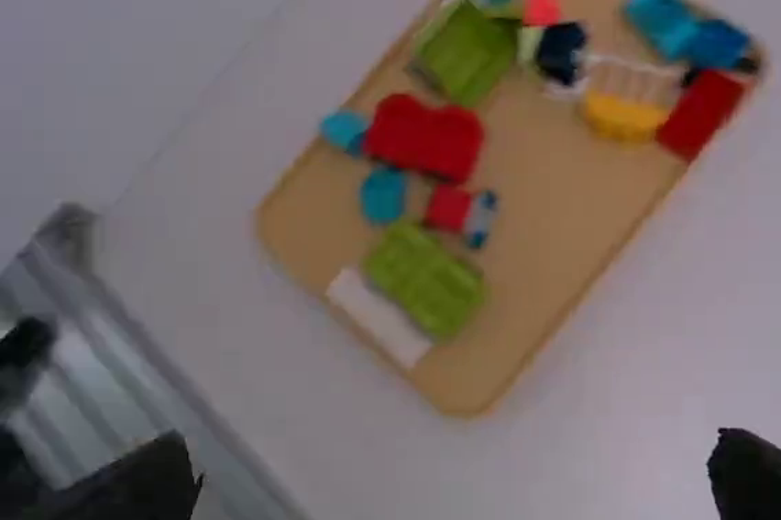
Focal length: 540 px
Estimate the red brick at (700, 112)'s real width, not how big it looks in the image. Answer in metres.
0.037
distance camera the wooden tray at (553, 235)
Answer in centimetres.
42.4
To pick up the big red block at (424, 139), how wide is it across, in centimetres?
5.4
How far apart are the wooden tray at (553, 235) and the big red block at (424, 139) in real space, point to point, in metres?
0.129
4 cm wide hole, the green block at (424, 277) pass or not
no
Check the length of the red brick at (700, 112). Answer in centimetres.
6.8
